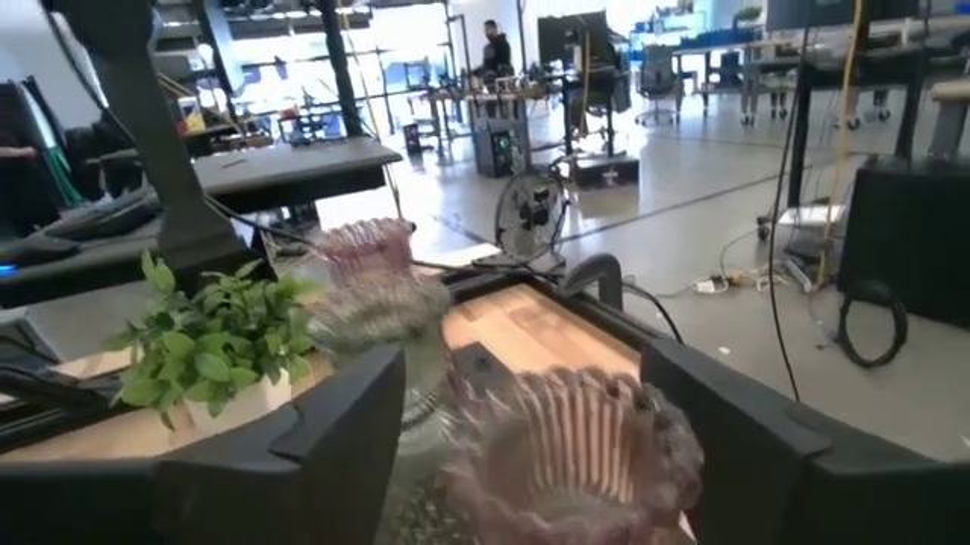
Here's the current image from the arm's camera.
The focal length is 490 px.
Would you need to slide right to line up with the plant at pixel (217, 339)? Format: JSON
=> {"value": false}
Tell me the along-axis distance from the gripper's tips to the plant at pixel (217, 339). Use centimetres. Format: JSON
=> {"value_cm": 22.4}
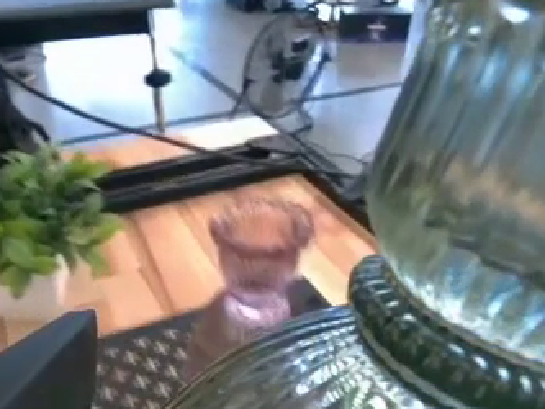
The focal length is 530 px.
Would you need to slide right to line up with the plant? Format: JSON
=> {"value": false}
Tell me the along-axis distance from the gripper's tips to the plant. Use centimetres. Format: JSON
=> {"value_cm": 28.3}
